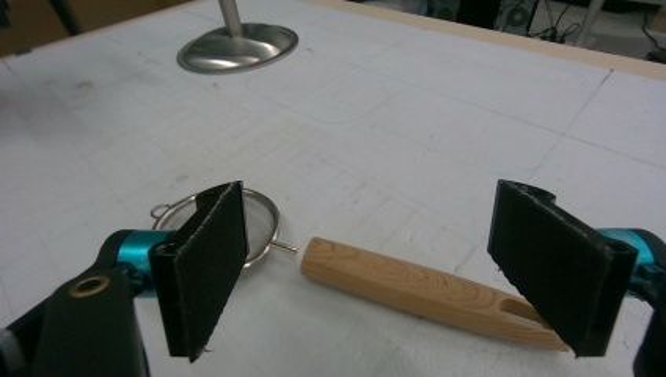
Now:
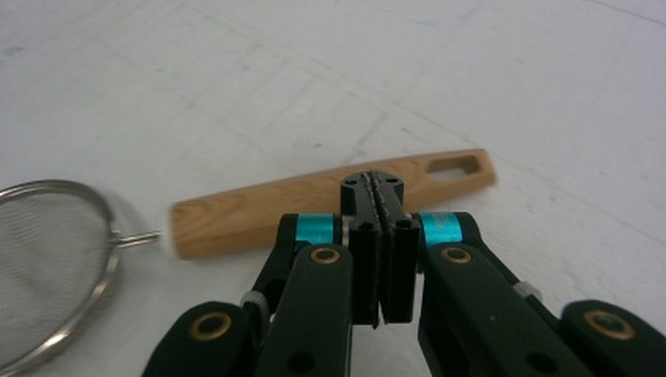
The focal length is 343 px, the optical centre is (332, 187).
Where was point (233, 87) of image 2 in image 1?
[346, 216]
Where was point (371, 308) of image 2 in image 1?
out of view
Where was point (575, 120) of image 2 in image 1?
hidden
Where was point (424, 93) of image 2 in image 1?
hidden
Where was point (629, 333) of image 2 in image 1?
on the gripper
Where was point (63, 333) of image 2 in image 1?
out of view
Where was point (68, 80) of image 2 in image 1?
hidden
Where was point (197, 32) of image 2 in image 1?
[316, 171]
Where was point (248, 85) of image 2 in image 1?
[359, 215]
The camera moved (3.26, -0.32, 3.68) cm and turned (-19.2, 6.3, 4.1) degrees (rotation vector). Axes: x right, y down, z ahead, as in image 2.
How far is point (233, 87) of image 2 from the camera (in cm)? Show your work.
In image 1: (346, 216)
Lens distortion: small
Corrected for the turn = (346, 216) rotated by (19.2, -6.3, -4.1) degrees = (306, 99)
Disparity in x = 306 - 233 = 73 px
Pixels from centre = 306 - 332 = -26 px
Depth = (focal length · move right - pixels from centre · move ahead) / disparity = (343 · 3.26 - (-26) · 3.68) / 73 = (1118.18 - (-95.68)) / 73 = 1213.86 / 73 = 16.6 cm
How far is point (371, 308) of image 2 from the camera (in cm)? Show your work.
In image 1: out of view, so can't triangulate
Depth ≈ 7.7 cm
